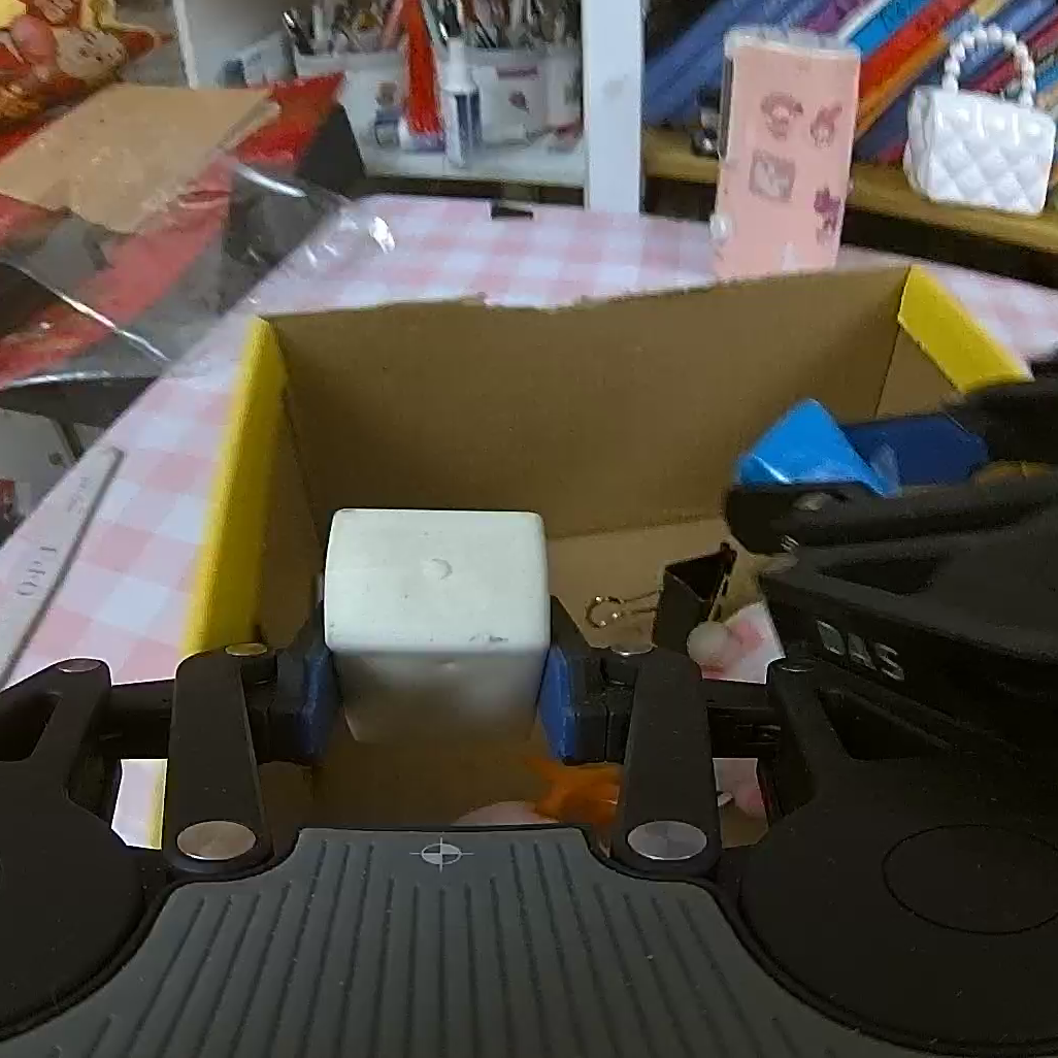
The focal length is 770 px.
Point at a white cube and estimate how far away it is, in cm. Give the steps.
Position in the image: (436, 603)
Opposite edges: (324, 626), (549, 626)
Span in the image = 549 − 324 = 225 px
True span ≈ 3.6 cm
Distance from the camera = focal length × true span / span in the image = 770 × 3.6 / 225 = 12.3 cm
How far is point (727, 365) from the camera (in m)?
0.263
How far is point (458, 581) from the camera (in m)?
0.125
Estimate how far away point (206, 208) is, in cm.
50.8
